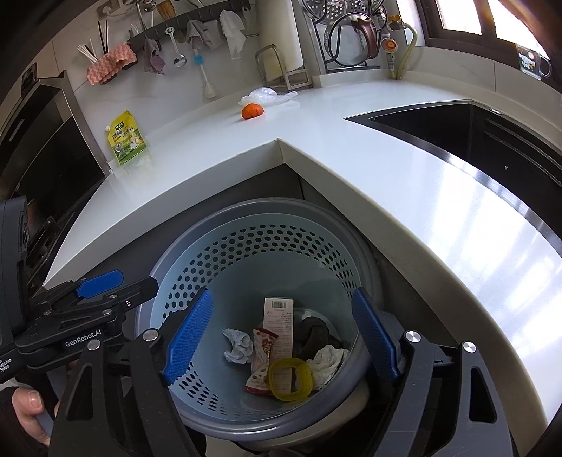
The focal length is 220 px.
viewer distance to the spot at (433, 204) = 110 mm
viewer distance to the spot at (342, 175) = 153 mm
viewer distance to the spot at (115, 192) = 339 mm
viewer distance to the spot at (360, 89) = 400 mm
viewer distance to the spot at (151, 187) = 265 mm
